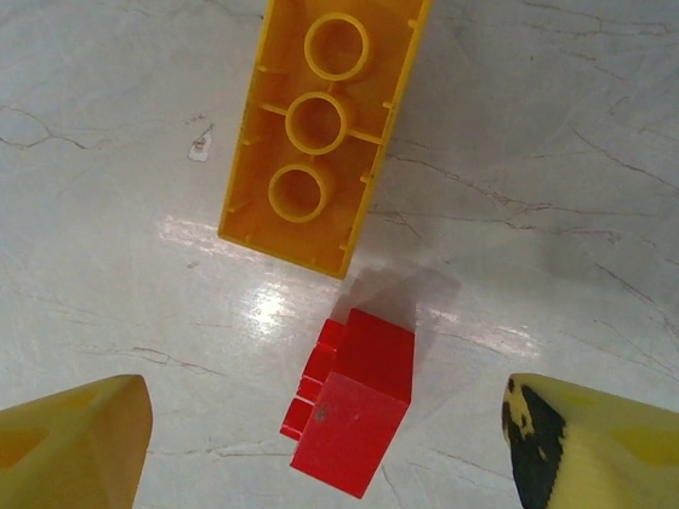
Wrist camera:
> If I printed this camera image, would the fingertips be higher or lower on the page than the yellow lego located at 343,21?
lower
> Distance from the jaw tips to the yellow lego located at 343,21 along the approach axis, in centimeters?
3.7 cm
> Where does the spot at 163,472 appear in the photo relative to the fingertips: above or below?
below
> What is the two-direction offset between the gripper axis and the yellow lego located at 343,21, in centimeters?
right 0.4 cm; up 6.6 cm
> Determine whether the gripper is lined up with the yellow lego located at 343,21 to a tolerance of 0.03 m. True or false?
false
